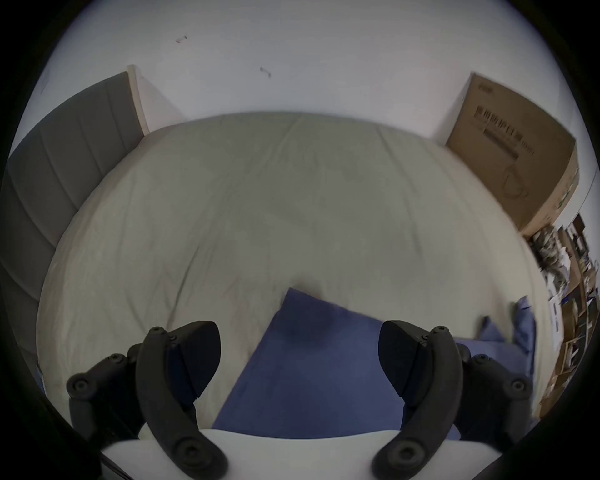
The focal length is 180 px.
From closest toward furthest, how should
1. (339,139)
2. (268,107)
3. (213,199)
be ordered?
(213,199), (339,139), (268,107)

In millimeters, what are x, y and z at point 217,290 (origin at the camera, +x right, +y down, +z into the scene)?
(-83, 50, 162)

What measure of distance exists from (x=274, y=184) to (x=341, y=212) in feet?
0.367

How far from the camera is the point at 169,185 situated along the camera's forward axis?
0.853 feet

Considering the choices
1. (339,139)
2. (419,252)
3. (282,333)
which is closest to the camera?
(282,333)

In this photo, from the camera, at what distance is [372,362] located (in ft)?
0.416

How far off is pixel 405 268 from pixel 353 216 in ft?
0.321

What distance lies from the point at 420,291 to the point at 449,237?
140 mm

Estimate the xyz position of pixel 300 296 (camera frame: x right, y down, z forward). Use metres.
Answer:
(0.000, 0.053, 0.165)

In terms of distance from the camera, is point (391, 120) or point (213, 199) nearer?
point (213, 199)

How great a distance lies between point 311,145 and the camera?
0.366 m

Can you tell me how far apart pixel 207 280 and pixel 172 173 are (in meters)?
0.269

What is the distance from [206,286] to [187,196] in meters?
0.165

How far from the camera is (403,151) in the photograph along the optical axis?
1.394 feet

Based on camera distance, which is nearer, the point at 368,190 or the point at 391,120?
the point at 368,190

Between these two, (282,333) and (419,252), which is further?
(419,252)

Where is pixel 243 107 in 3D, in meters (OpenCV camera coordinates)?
(-0.224, -0.526, 0.547)

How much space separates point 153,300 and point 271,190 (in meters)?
0.216

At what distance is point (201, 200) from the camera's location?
23.7 cm

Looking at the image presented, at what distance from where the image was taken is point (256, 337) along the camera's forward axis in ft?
0.456

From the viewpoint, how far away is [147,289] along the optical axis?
0.150m

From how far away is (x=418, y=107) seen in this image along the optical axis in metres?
0.521

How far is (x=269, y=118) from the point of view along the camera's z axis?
50.2cm
